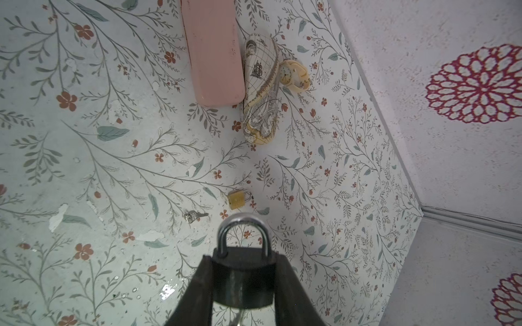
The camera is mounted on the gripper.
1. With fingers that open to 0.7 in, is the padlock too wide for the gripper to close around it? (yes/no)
yes
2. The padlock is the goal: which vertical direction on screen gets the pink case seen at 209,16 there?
down
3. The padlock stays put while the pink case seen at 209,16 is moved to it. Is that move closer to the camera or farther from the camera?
closer
